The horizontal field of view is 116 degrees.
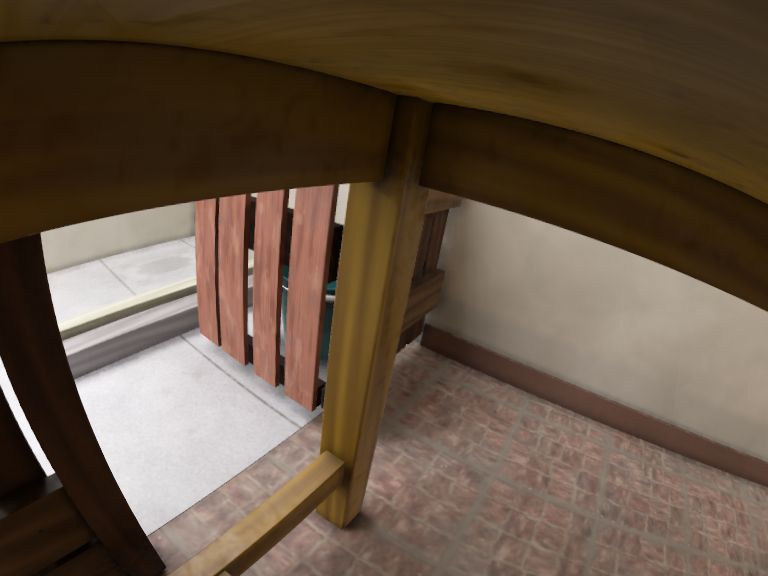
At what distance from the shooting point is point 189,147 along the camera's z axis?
0.196m

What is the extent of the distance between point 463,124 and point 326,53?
21.6 cm

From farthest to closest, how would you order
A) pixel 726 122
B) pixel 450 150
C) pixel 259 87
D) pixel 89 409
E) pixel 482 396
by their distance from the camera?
pixel 482 396 > pixel 89 409 > pixel 450 150 > pixel 259 87 > pixel 726 122

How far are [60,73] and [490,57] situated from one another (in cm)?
19.8

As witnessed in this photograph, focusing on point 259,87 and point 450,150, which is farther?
point 450,150

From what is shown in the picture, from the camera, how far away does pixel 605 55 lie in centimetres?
8.7

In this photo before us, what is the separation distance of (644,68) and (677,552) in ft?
3.567

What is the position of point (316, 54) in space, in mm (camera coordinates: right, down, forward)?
(-39, -135, 188)

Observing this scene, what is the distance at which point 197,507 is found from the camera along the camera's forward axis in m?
0.614

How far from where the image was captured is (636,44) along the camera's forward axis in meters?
0.069

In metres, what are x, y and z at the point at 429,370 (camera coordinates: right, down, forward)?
(0.148, 0.269, 1.214)

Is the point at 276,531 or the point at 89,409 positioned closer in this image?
the point at 276,531

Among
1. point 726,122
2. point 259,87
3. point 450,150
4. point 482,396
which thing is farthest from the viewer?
point 482,396

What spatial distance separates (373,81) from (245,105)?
0.119 m

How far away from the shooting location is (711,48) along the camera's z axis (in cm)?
5.0

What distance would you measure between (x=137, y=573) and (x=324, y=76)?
753 mm

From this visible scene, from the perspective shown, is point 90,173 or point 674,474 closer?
point 90,173

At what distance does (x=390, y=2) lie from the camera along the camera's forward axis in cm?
8.9

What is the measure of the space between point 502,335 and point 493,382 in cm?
16.3

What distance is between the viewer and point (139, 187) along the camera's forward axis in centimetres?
17.7

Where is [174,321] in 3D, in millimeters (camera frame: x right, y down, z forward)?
(-674, 108, 1092)

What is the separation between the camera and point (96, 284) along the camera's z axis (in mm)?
1301

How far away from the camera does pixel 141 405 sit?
0.816 metres
